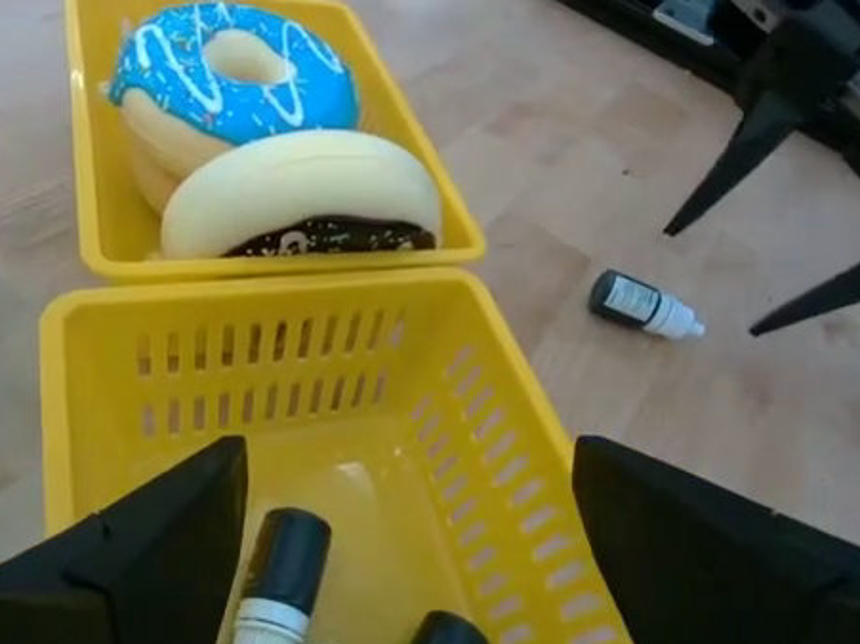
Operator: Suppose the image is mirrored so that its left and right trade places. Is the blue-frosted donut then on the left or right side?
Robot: Right
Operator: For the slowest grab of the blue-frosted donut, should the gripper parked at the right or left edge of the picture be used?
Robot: Right
